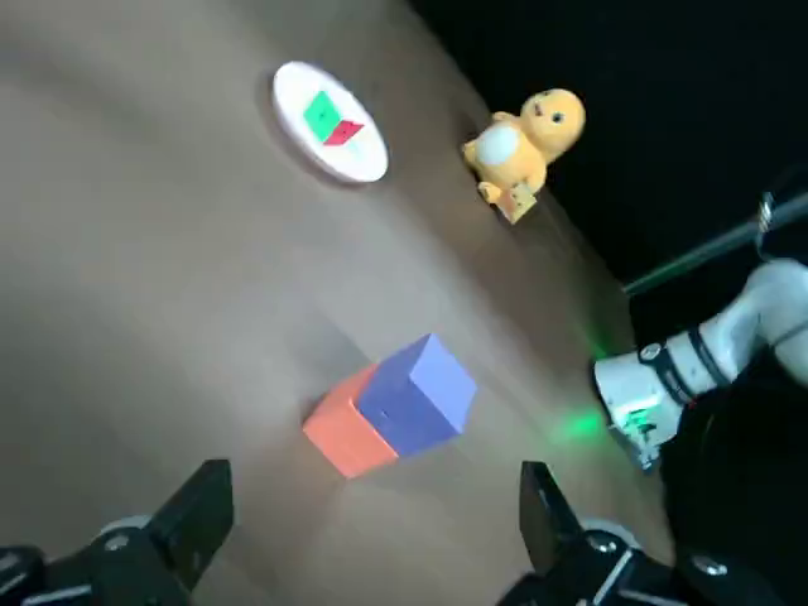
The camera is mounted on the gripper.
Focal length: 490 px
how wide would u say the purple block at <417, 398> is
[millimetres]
83 mm
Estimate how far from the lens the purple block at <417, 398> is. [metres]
0.347 m
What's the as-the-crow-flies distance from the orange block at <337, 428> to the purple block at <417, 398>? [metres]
0.083 m
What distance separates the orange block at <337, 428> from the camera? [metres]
0.391 m
